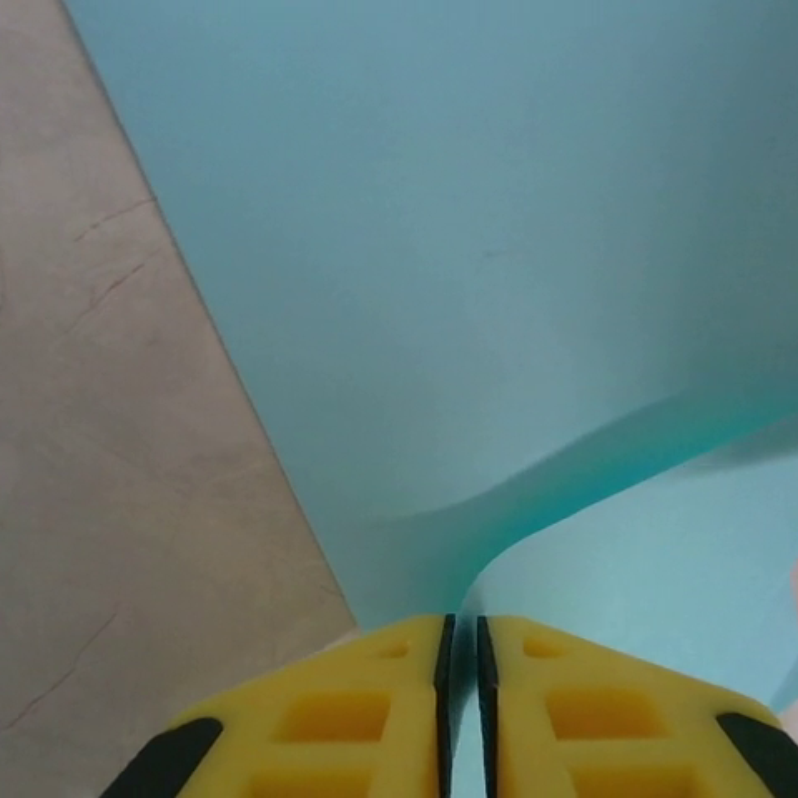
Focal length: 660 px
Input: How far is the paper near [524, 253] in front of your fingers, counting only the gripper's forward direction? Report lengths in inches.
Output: 1.4 inches
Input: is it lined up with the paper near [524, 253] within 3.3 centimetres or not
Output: no
